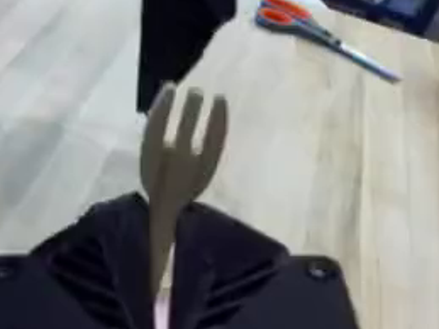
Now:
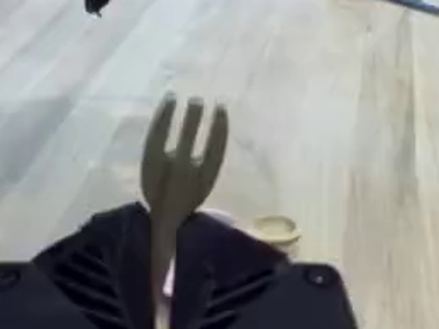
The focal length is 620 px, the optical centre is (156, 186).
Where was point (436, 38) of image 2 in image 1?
[384, 104]
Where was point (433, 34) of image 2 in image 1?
[381, 100]
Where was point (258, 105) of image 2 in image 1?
[231, 153]
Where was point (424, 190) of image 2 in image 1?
[364, 256]
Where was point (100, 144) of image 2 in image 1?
[91, 176]
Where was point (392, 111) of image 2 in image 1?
[343, 174]
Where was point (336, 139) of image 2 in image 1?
[296, 197]
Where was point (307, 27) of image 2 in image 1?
[277, 76]
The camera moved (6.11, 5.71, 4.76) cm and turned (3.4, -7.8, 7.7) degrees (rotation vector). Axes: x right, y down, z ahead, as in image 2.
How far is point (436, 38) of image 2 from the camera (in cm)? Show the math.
Same point in image 1: (384, 104)
Lens distortion: small
Without the rotation = (384, 104) rotated by (-3.4, 7.8, -7.7) degrees = (471, 100)
Disparity in y = 100 - 38 = 62 px
Pixels from centre = 100 - 186 = -86 px
Depth = (focal length × move down - pixels from centre × move ahead) / disparity = (620 × 5.71 - (-86) × 4.76) / 62 = (3540.2 - (-409.36)) / 62 = 3949.56 / 62 = 63.7 cm
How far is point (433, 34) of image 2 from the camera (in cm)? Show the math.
Same point in image 1: (381, 100)
Lens distortion: small
Without the rotation = (381, 100) rotated by (-3.4, 7.8, -7.7) degrees = (467, 96)
Disparity in y = 96 - 34 = 62 px
Pixels from centre = 96 - 186 = -90 px
Depth = (focal length × move down - pixels from centre × move ahead) / disparity = (620 × 5.71 - (-90) × 4.76) / 62 = (3540.2 - (-428.4)) / 62 = 3968.6 / 62 = 64.0 cm
